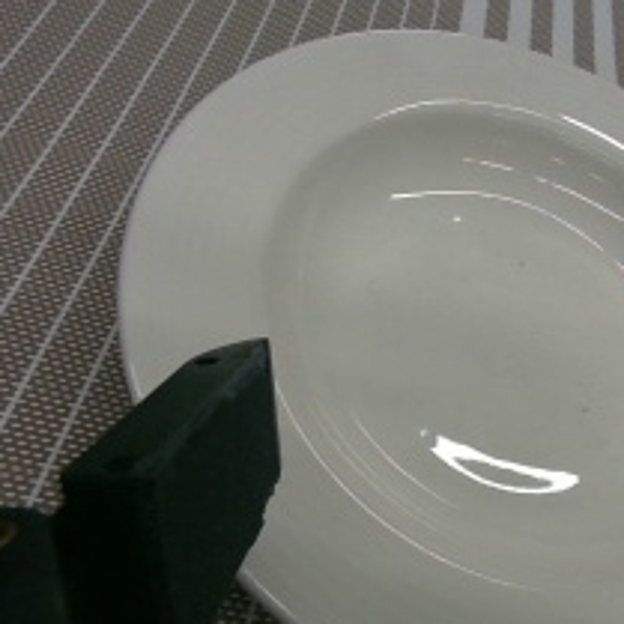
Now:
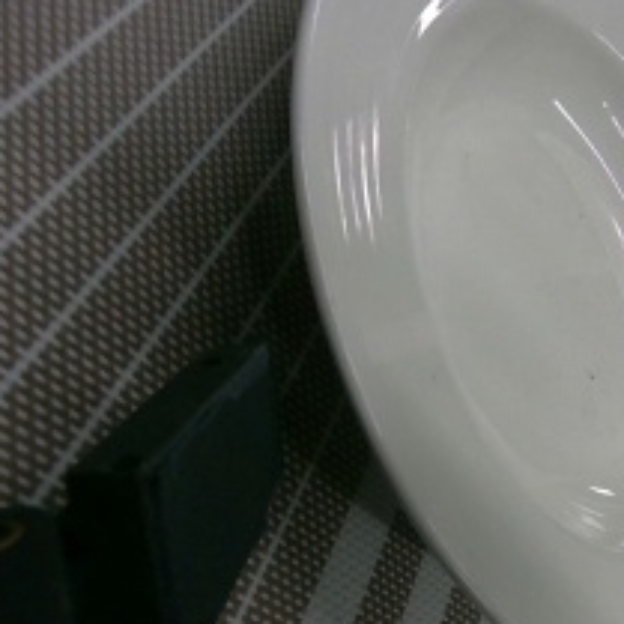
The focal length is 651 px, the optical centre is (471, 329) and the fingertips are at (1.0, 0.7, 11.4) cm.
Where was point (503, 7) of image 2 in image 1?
[349, 139]
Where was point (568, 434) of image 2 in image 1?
[578, 474]
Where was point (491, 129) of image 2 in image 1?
[389, 243]
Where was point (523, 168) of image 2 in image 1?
[440, 257]
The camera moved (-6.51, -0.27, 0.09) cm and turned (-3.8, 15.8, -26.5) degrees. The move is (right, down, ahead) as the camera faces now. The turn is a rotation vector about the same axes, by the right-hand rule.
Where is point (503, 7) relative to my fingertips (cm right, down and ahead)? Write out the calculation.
In image 1: (349, 139)
Lens distortion: small
With the camera's turn undone = (349, 139) rotated by (3.8, -15.8, 26.5) degrees = (272, -6)
Shift in x = 272 − 503 = -231 px
Pixels from centre = 272 − 471 = -199 px
Depth = (focal length × move right − pixels from centre × move ahead) ÷ shift = (651 × (-6.51) − (-199) × 0.09) ÷ (-231) = (-4238.01 − (-17.91)) ÷ (-231) = -4220.1 ÷ (-231) = 18.3 cm
Right of the camera = (x − centre x) × depth ÷ focal length = (503 − 471) × 18.3 ÷ 651 = 0.9 cm
Down from the camera = (y − centre y) × depth ÷ focal length = (7 − 329) × 18.3 ÷ 651 = -9.1 cm
Offset = (right, down, depth) − fingertips = (0.9, -9.1, 18.3) − (1.0, 0.7, 11.4) = (-0.1, -9.8, 6.9) cm
Between the fingers? no
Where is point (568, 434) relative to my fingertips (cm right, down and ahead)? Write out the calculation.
In image 1: (578, 474)
Lens distortion: small
With the camera's turn undone = (578, 474) rotated by (3.8, -15.8, 26.5) degrees = (338, 422)
Shift in x = 338 − 568 = -230 px
Pixels from centre = 338 − 471 = -133 px
Depth = (focal length × move right − pixels from centre × move ahead) ÷ shift = (651 × (-6.51) − (-133) × 0.09) ÷ (-230) = (-4238.01 − (-11.97)) ÷ (-230) = -4226.04 ÷ (-230) = 18.4 cm
Right of the camera = (x − centre x) × depth ÷ focal length = (568 − 471) × 18.4 ÷ 651 = 2.7 cm
Down from the camera = (y − centre y) × depth ÷ focal length = (434 − 329) × 18.4 ÷ 651 = 3.0 cm
Offset = (right, down, depth) − fingertips = (2.7, 3.0, 18.4) − (1.0, 0.7, 11.4) = (1.7, 2.3, 7.0) cm
Between the fingers? no
